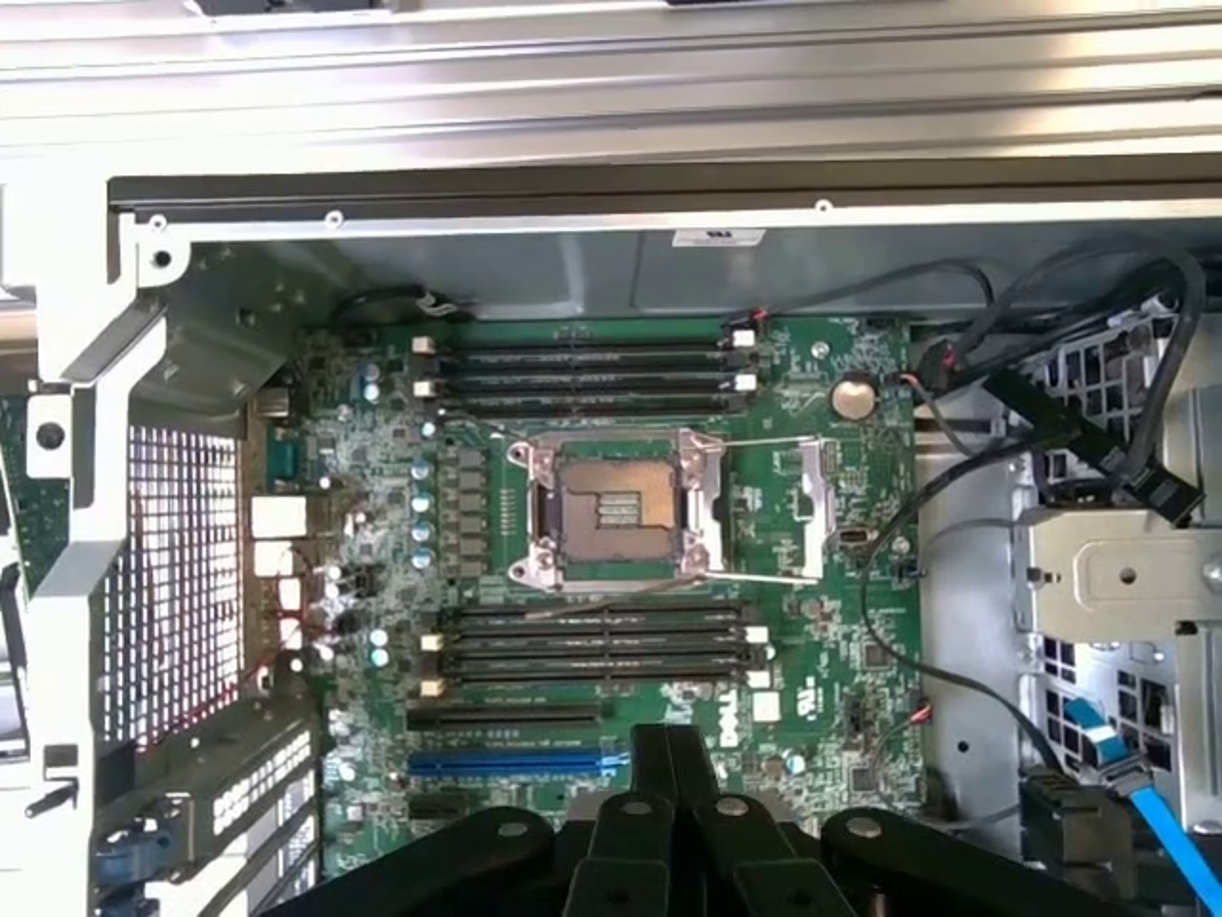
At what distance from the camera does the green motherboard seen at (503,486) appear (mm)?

The range from the camera to the green motherboard seen at (503,486) is 357 mm.

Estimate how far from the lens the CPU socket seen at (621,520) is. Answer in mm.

From where the picture was taken, the CPU socket seen at (621,520) is about 356 mm away.

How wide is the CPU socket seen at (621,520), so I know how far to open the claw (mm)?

The real width of the CPU socket seen at (621,520) is roughly 87 mm.

